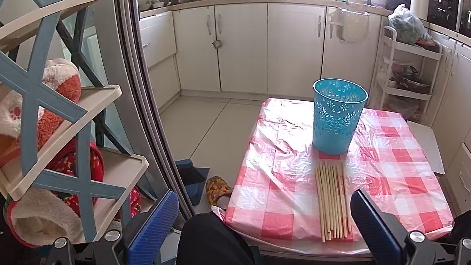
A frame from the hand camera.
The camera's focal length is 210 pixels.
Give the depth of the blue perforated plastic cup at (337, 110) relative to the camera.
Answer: Estimated at 432 mm.
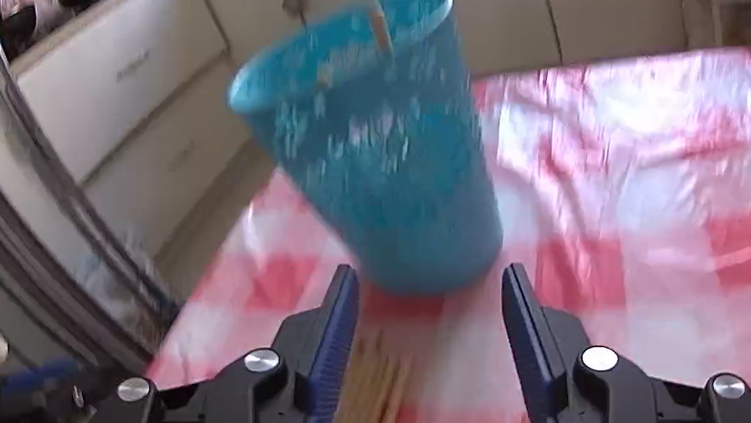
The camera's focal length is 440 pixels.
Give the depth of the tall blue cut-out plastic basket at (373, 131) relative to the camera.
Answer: Estimated at 185 mm.
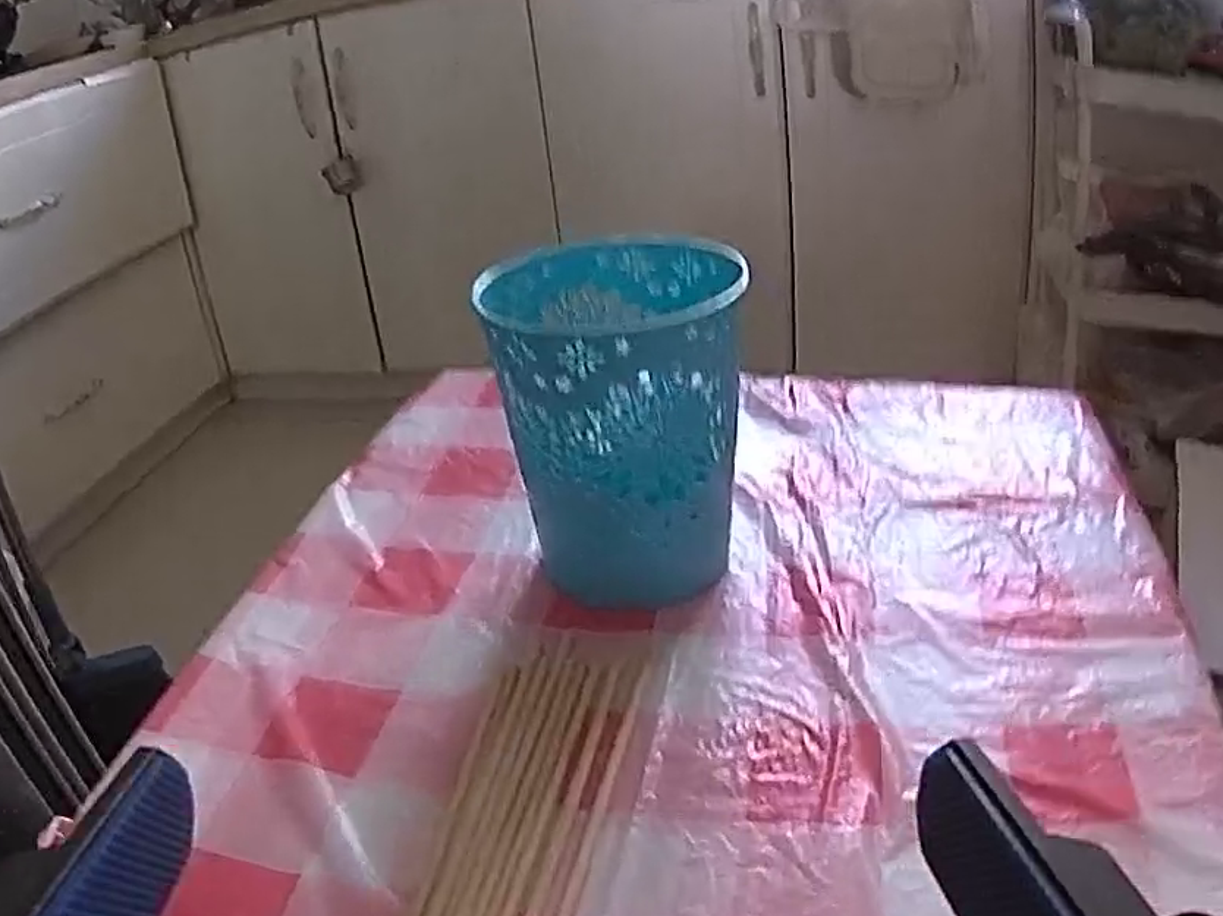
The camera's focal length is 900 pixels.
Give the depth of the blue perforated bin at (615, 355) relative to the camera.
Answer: Estimated at 363 mm.
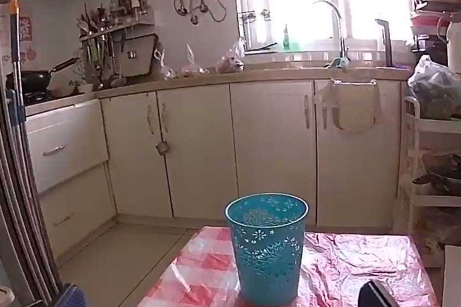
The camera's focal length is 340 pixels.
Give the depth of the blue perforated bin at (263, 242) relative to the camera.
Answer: Estimated at 472 mm.
